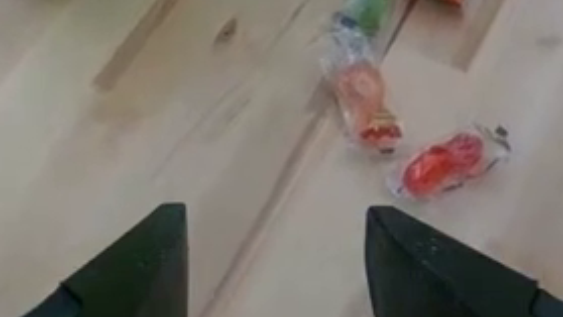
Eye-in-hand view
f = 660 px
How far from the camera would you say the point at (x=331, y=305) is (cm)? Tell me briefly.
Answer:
Maybe 31.6 cm.
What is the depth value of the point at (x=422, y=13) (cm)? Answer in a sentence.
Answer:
It's roughly 38.1 cm from the lens.
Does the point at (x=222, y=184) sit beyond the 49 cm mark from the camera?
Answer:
No.
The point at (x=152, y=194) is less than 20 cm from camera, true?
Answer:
No.
